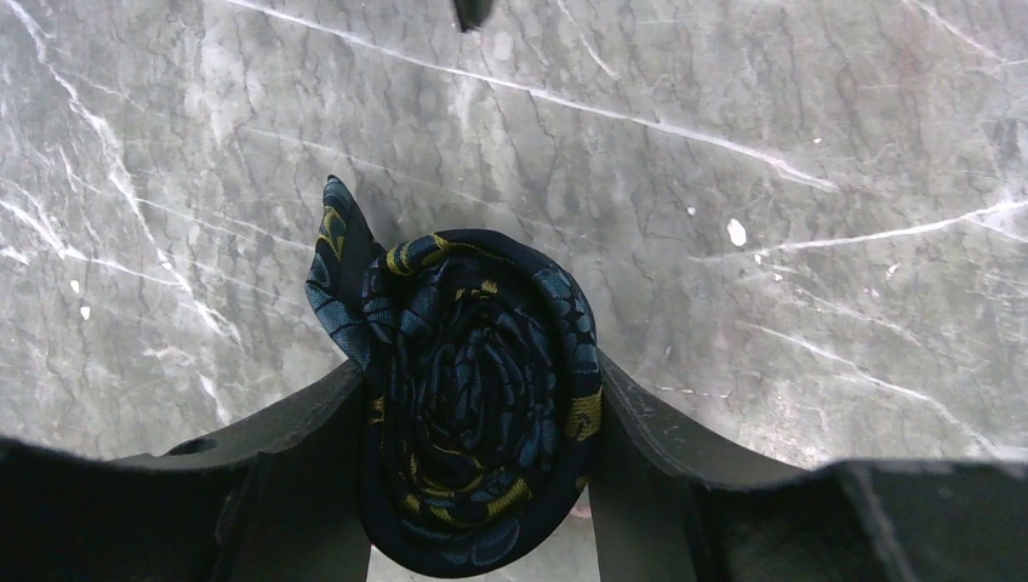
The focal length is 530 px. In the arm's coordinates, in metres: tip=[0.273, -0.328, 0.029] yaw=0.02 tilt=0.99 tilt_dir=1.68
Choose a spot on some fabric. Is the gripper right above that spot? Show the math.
Fabric: at (455, 312)
Spot straight below the gripper: (491, 355)
Offset right in the picture ≈ -0.005 m
Offset up in the picture ≈ 0.011 m
Picture right, in the arm's axes = (cos(yaw), sin(yaw)) = (cos(0.02), sin(0.02)) = (1.000, 0.020)
Picture up, in the arm's axes = (-sin(yaw), cos(yaw)) = (-0.020, 1.000)
Move = offset right · picture right + offset up · picture up = -0.005 · (1.000, 0.020) + 0.011 · (-0.020, 1.000) = (-0.005, 0.011) m
New position = tip + move = (0.273, -0.328) + (-0.005, 0.011) = (0.268, -0.317) m
Distance to move = √((-0.005)² + 0.011²) = 0.012 m
Lined up (within 0.02 m)? 0.012 < 0.02, so yes
